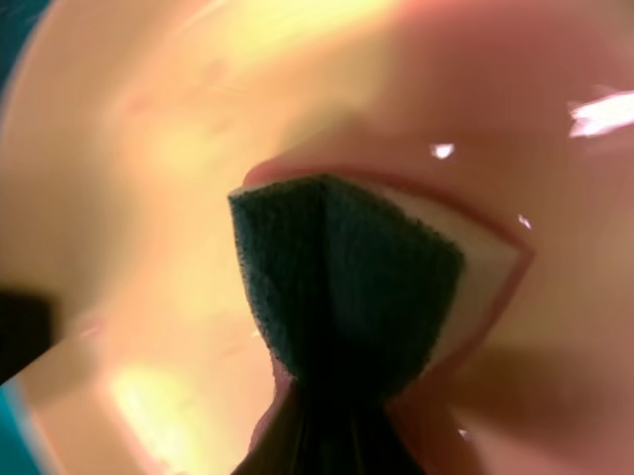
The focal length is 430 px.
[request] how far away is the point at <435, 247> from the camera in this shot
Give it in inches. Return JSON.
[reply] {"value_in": 3.5}
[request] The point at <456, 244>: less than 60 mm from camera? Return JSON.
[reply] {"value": false}
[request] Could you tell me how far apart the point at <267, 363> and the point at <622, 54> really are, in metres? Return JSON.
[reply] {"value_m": 0.102}
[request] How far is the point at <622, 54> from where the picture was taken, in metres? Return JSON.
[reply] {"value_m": 0.073}
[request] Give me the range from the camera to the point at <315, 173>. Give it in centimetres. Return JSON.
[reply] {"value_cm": 10.0}
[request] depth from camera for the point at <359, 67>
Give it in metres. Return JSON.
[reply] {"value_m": 0.091}
